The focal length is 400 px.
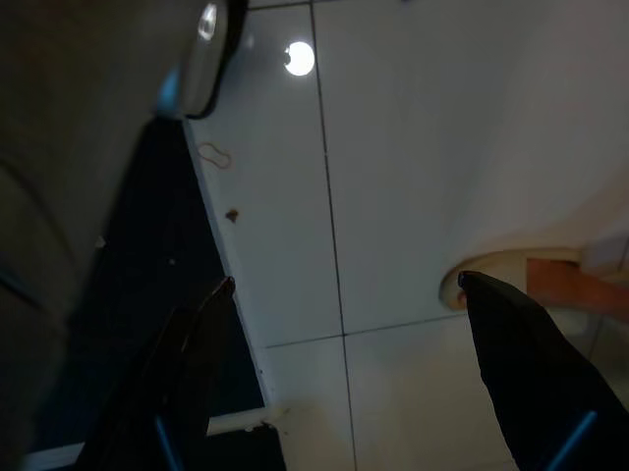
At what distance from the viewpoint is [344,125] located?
1.962 ft

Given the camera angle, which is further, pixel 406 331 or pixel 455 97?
pixel 406 331

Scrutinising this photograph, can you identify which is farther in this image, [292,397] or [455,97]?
[292,397]

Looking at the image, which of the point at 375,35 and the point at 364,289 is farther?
the point at 364,289

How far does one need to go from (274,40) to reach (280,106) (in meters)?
0.087

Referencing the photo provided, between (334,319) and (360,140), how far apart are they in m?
0.355

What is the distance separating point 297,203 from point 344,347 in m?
0.340

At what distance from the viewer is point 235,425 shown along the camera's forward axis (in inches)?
34.34

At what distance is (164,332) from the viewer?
0.081 metres

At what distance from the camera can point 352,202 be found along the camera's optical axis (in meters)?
0.659

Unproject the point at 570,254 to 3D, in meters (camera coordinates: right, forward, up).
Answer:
(0.498, 0.769, -0.049)

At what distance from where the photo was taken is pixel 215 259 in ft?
2.219

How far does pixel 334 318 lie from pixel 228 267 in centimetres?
23.5

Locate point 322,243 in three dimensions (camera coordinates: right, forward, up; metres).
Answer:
(0.014, 0.691, -0.025)

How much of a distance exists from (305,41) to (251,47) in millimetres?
74

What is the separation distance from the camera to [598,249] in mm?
776

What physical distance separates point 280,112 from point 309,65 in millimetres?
77

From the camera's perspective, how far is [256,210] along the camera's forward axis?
645 millimetres

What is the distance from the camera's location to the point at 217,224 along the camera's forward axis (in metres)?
0.647

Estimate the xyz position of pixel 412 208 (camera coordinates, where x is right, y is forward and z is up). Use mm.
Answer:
(166, 674, 36)

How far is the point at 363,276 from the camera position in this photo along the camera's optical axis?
0.735 metres
